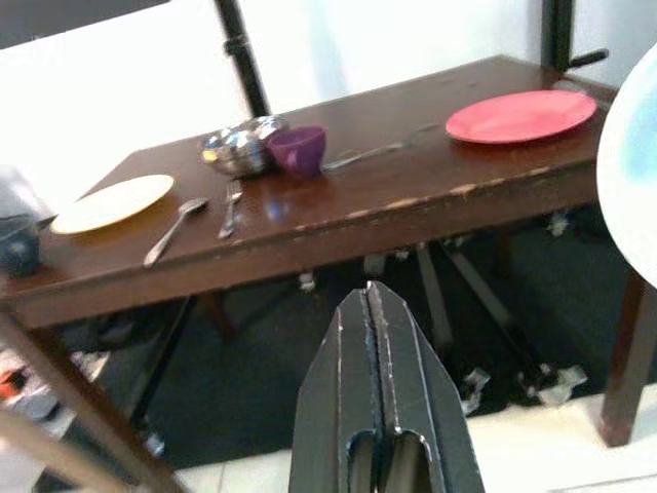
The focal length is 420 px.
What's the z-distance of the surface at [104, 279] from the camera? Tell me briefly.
Along the camera's viewing axis, the surface at [104, 279] is 53.8cm out.

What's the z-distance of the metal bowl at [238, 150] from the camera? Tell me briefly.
Along the camera's viewing axis, the metal bowl at [238, 150] is 68.5cm out.

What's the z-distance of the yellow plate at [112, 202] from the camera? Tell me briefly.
Along the camera's viewing axis, the yellow plate at [112, 202] is 74.6cm out.

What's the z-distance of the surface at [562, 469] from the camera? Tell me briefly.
Along the camera's viewing axis, the surface at [562, 469] is 79.9cm out.

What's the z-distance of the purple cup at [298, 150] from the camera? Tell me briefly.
Along the camera's viewing axis, the purple cup at [298, 150] is 61.2cm out.

